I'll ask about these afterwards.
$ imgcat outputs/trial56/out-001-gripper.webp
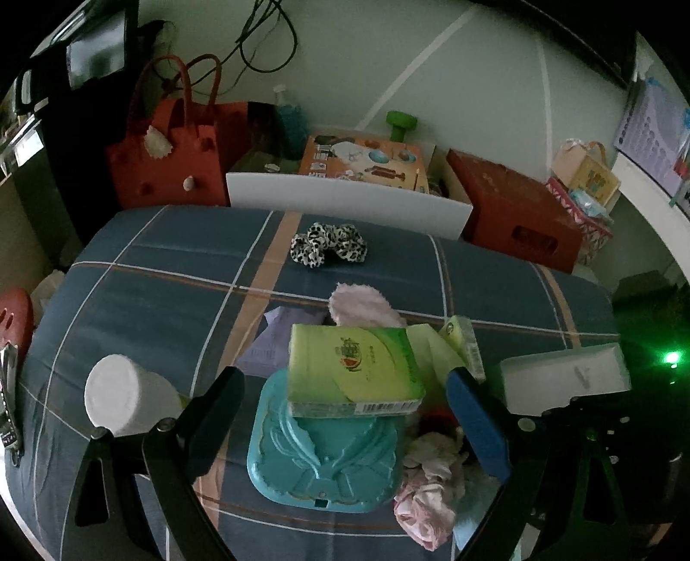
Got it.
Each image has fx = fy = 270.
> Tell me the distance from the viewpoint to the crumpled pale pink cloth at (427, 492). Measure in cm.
12.2 centimetres
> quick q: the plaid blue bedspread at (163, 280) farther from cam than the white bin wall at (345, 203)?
No
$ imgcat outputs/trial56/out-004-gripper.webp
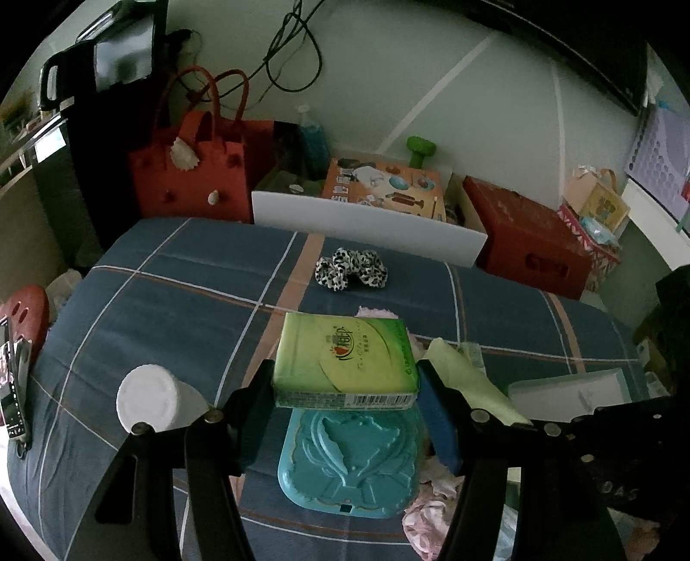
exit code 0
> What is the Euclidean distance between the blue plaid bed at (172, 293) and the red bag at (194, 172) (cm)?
25.8 centimetres
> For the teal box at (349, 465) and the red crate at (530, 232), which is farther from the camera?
The red crate
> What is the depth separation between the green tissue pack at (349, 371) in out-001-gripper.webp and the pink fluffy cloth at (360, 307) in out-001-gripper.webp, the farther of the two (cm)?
12.1 centimetres
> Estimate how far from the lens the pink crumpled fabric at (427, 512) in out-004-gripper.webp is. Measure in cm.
12.7 centimetres
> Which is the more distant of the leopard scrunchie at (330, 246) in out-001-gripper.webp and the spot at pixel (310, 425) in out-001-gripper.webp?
The leopard scrunchie at (330, 246) in out-001-gripper.webp
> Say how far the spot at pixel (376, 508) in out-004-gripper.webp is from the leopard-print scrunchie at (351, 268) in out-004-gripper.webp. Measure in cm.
24.4 centimetres
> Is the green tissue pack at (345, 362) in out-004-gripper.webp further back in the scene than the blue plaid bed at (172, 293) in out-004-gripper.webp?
No
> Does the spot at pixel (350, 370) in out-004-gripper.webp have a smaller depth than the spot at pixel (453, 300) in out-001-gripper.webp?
Yes
